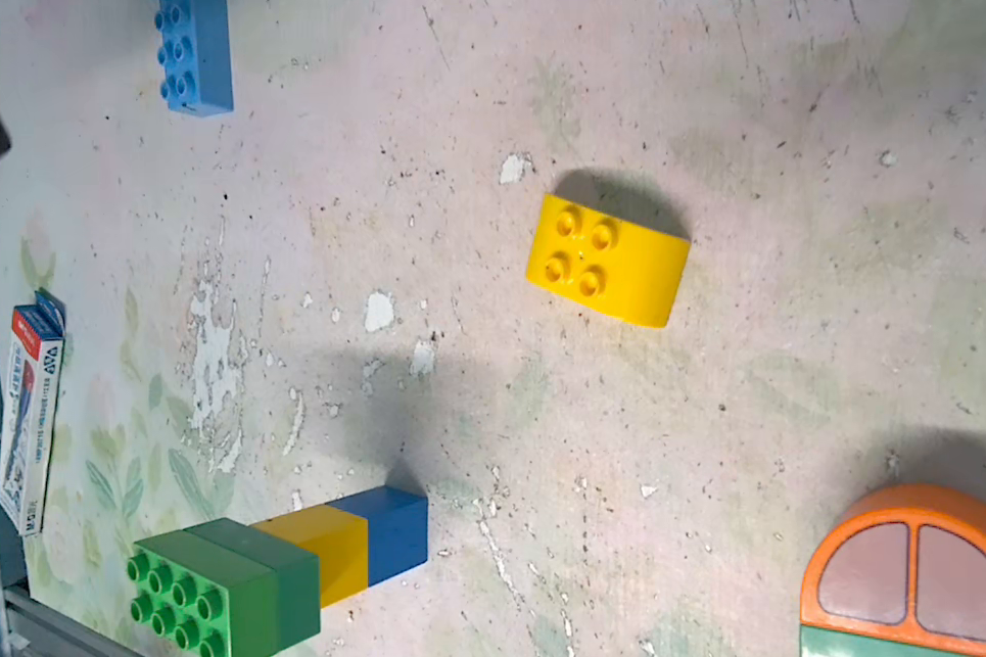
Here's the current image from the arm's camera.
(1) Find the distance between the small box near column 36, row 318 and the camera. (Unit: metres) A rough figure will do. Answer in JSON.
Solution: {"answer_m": 0.54}
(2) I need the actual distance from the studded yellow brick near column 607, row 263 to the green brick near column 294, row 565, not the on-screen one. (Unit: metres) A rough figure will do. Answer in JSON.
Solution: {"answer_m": 0.16}
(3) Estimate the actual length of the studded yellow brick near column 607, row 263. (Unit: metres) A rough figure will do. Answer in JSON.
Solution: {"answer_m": 0.06}
